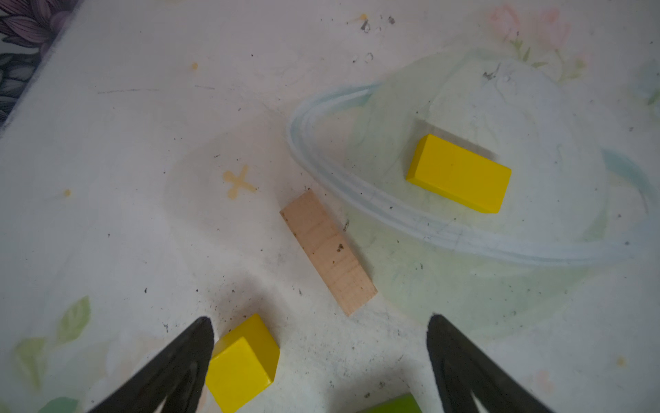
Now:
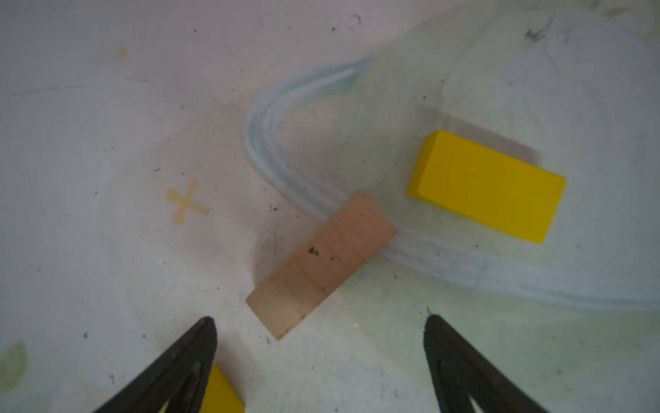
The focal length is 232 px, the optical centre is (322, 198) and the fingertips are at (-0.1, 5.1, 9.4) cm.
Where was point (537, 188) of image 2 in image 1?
[493, 175]
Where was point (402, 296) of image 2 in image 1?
[403, 256]
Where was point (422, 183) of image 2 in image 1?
[417, 170]
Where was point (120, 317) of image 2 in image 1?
[177, 274]
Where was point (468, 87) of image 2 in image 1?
[446, 107]
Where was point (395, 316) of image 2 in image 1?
[398, 271]
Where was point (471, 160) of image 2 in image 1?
[450, 155]
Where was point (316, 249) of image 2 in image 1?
[339, 220]
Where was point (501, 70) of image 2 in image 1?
[468, 96]
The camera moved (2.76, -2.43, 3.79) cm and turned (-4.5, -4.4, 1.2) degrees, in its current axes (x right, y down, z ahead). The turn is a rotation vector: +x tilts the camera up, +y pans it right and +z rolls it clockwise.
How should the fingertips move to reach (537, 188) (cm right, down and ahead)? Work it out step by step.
Same point in image 1: (493, 175)
Lens distortion: small
With the camera's turn undone = (493, 175) rotated by (4.5, 4.4, -1.2) degrees = (524, 150)
Parallax in y = 150 - 188 = -38 px
Pixels from centre = 150 - 198 = -48 px
Depth = (focal length * move down - pixels from centre * move ahead) / parallax = (232 * (-2.43) - (-48) * 3.79) / (-38) = (-563.76 - (-181.92)) / (-38) = -381.84 / (-38) = 10.0 cm
Right of the camera = (x - centre x) * depth / focal length = (537 - 322) * 10.0 / 232 = 9.3 cm
Down from the camera = (y - centre y) * depth / focal length = (188 - 198) * 10.0 / 232 = -0.4 cm
From the fingertips = (right, down, depth) - fingertips = (9.3, -0.4, 10.0) - (-0.1, 5.1, 9.4) = (9.4, -5.5, 0.6) cm
Between the fingers? no
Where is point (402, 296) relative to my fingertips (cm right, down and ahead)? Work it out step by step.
Same point in image 1: (403, 256)
Lens distortion: small
With the camera's turn undone = (403, 256) rotated by (4.5, 4.4, -1.2) degrees = (423, 237)
Parallax in y = 237 - 296 = -59 px
Pixels from centre = 237 - 198 = 39 px
Depth = (focal length * move down - pixels from centre * move ahead) / parallax = (232 * (-2.43) - 39 * 3.79) / (-59) = (-563.76 - 147.81) / (-59) = -711.57 / (-59) = 12.1 cm
Right of the camera ≈ 4.2 cm
Down from the camera ≈ 4.8 cm
From the fingertips = (right, down, depth) - fingertips = (4.2, 4.8, 12.1) - (-0.1, 5.1, 9.4) = (4.3, -0.3, 2.7) cm
Between the fingers? no
